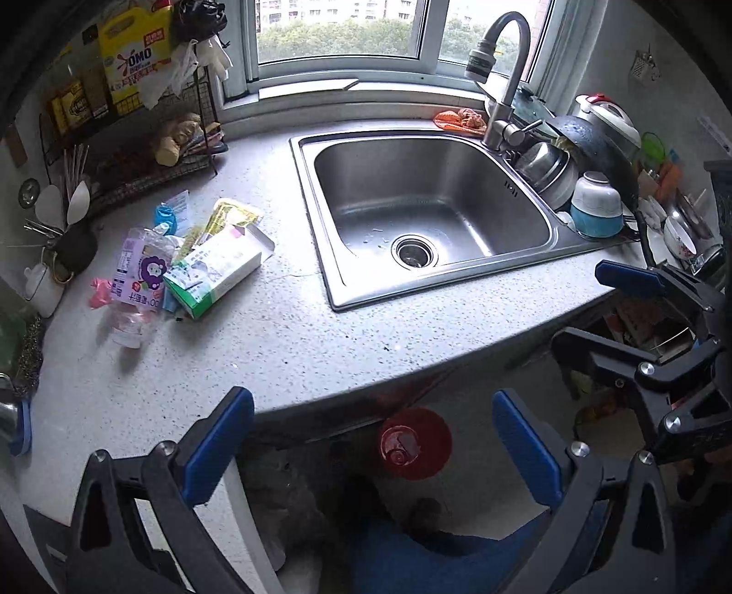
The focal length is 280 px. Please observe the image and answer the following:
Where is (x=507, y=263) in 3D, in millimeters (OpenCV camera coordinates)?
(187, -46, 336)

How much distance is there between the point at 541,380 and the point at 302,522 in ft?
3.54

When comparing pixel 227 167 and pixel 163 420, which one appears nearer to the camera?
pixel 163 420

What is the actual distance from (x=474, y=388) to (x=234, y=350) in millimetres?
949

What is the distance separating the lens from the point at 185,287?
0.784ft

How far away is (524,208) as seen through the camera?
0.47m

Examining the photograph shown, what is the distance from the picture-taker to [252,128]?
0.48 m

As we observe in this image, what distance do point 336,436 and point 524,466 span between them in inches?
35.48

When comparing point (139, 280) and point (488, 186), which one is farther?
point (488, 186)

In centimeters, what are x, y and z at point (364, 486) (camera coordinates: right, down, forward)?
(-0.5, 58.8, 72.8)

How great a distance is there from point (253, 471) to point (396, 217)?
30.93 inches

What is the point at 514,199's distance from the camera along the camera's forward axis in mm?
486

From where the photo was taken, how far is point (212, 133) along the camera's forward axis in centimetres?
39.9

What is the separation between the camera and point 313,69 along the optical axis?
483 mm

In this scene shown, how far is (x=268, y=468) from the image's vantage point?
642 millimetres

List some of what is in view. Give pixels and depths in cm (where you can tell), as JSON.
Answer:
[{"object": "yellow wrapper", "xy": [230, 214], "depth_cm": 32.7}, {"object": "pink scrap", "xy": [99, 292]}, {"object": "blue scrap", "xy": [163, 217], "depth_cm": 30.3}, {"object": "steel sink", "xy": [430, 214], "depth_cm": 65.2}, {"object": "red bin", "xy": [414, 443], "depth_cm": 83.3}, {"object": "tall tap", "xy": [524, 56]}]

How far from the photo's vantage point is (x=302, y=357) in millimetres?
260

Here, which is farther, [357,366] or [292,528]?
[292,528]
